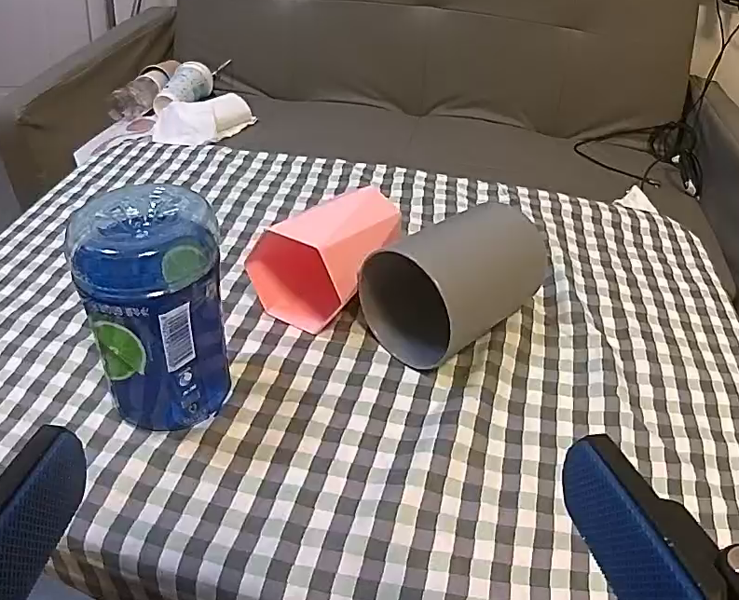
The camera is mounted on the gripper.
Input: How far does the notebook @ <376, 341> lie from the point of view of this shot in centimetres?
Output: This image doesn't seem to have a notebook in it.
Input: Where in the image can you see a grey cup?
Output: <449, 285>
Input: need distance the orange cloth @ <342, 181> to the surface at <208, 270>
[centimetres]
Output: I can't find the orange cloth in this picture.
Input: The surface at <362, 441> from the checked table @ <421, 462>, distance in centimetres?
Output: About 3.3 centimetres apart.
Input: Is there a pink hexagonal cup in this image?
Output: Yep
